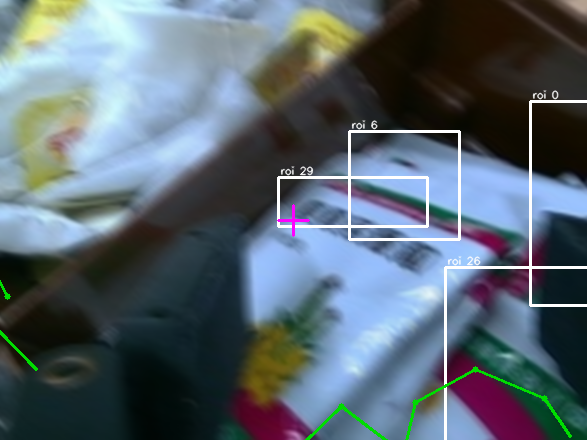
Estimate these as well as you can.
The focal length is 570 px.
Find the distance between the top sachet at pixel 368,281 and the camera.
About 10.7 cm
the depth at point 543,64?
About 12.6 cm
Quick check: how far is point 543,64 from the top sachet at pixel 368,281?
About 6.7 cm
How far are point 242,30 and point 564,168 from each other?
About 8.9 cm
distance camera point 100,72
About 13.6 cm
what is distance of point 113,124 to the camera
About 13.6 cm
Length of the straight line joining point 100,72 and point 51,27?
About 2.9 cm
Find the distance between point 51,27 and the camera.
About 15.2 cm
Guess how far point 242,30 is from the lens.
About 14.1 cm
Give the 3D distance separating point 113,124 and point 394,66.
About 7.0 cm
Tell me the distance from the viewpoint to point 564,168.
About 14.2 cm
